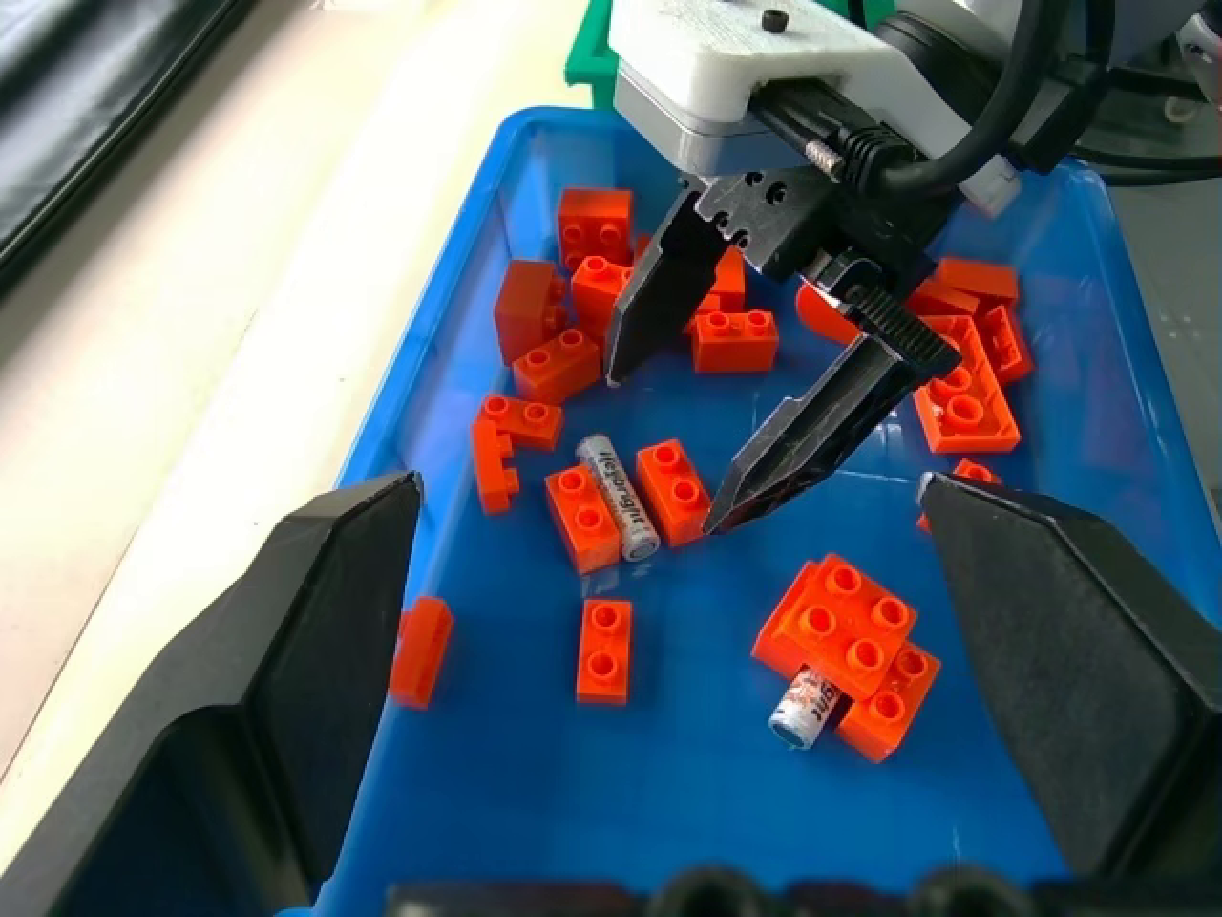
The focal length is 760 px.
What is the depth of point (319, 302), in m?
0.321
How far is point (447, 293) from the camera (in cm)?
24.3
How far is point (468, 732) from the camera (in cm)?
22.0
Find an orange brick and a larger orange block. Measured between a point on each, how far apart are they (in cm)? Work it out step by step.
Orange brick: pixel (676, 495), depth ≈ 24.0 cm
Larger orange block: pixel (604, 654), depth ≈ 22.1 cm
Gap in the image plane ≈ 5.1 cm
Depth gap = 24.0 − 22.1 = 1.9 cm
Straight-line distance = √(gap in the image plane² + depth gap²) = √(5.1² + 1.9²) = 5.4 cm
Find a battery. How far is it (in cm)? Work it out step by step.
Position in the image: (638, 535)
Opposite edges: (590, 435), (646, 557)
Apparent span = √((646 − 590)² + (557 − 435)²) = 134 px
Physical span ≈ 4.7 cm
Depth = focal length × physical span / apparent span = 760 × 4.7 / 134 = 26.7 cm
